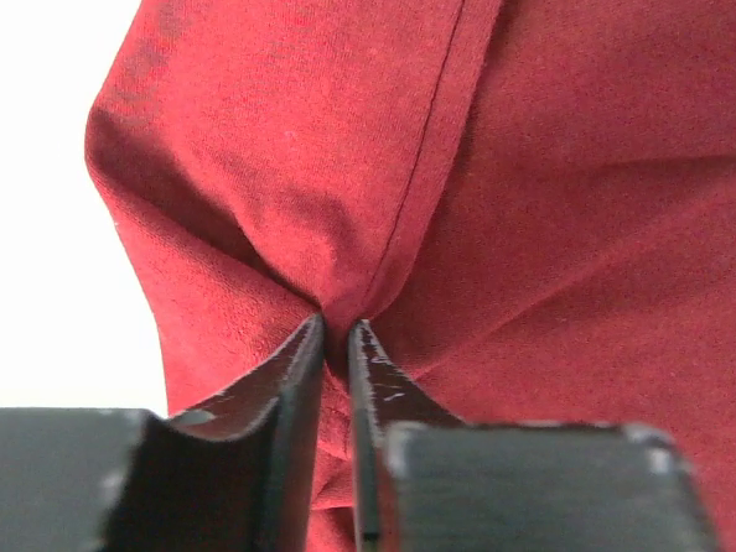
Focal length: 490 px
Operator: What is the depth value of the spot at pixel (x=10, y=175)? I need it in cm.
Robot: 17.4 cm
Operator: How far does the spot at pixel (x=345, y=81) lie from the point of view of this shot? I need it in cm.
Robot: 12.4 cm
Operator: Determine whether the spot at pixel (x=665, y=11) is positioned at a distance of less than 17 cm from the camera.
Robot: yes
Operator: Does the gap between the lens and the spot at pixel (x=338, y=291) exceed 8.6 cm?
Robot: yes
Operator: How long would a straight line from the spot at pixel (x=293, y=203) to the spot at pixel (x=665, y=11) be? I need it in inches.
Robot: 3.9 in
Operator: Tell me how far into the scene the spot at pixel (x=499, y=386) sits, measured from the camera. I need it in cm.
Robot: 15.2 cm
